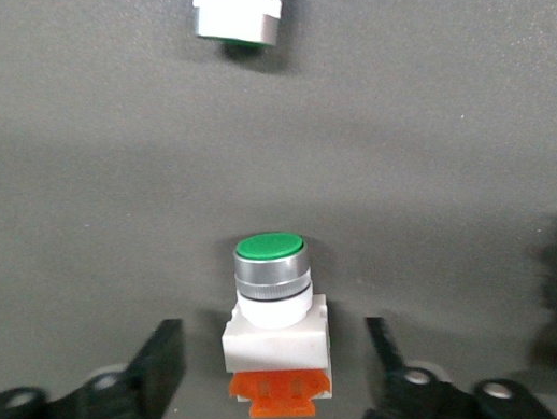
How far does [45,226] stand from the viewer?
6.87 inches

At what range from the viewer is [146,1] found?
0.148 meters

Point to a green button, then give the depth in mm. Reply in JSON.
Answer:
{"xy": [273, 299], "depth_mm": 145}

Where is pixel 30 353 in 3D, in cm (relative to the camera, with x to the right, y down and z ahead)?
(-10.9, 6.4, 19.1)

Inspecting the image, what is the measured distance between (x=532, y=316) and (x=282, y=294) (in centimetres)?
10.5

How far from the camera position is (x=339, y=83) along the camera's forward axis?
0.487 feet

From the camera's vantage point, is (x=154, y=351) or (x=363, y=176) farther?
(x=363, y=176)

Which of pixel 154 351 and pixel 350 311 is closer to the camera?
pixel 154 351

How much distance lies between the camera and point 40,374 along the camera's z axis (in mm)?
194

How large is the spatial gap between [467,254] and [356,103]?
7.3cm

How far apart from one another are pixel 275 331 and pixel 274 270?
2.2cm

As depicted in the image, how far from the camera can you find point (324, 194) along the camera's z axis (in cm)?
16.0

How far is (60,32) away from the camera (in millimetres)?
154

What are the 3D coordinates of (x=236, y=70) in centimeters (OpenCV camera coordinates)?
(-1.5, -5.0, 15.1)

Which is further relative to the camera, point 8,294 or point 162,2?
point 8,294

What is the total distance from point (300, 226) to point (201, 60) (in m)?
0.072

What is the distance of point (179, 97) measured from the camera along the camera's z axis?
15.5 centimetres

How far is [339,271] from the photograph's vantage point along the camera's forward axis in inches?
6.59
